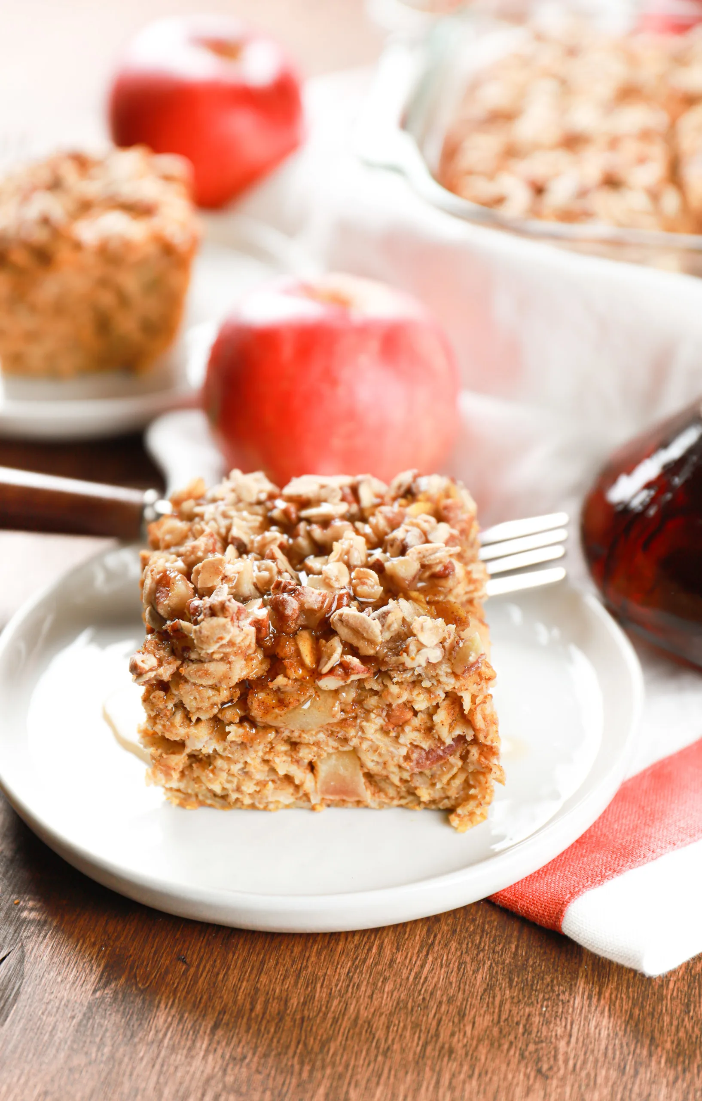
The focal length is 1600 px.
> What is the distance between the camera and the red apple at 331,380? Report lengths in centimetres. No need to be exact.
40 cm.
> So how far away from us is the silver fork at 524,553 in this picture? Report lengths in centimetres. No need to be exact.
38 cm.
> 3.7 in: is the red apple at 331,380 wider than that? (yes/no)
No.
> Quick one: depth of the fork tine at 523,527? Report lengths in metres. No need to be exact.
0.38 m.
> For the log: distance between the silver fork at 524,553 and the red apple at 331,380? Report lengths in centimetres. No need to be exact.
7 cm.
